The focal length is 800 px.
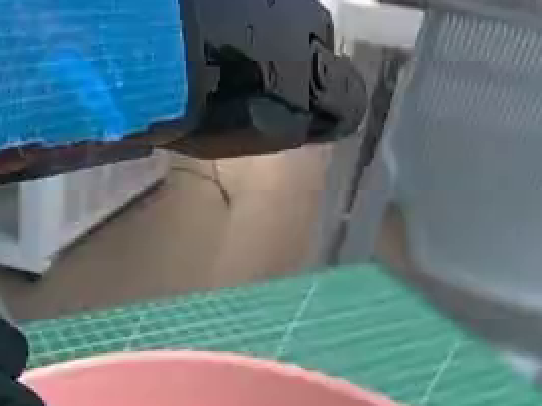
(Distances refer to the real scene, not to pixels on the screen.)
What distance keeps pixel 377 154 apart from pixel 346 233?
11.8 centimetres

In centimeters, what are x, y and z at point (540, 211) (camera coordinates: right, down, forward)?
(33.6, 1.2, 103.8)

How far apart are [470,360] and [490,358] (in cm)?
1.4

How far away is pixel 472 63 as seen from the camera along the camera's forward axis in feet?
3.216

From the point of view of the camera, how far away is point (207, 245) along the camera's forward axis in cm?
163.2

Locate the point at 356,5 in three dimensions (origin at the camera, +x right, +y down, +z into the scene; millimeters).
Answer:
(104, -246, 1027)

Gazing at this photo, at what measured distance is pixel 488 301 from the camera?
1.102 m

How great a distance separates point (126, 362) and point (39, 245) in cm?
123.1

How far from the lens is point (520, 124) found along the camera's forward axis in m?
0.999

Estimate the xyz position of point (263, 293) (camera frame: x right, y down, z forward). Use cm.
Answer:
(-0.5, 5.5, 47.9)

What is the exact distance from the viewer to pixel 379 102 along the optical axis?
1064 millimetres

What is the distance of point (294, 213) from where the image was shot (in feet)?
5.933

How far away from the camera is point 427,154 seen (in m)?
1.033

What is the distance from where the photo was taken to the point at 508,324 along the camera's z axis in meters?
1.115

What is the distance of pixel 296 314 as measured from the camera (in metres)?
0.464

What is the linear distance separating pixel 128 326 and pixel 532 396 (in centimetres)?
21.8

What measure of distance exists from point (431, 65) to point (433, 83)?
0.023 m
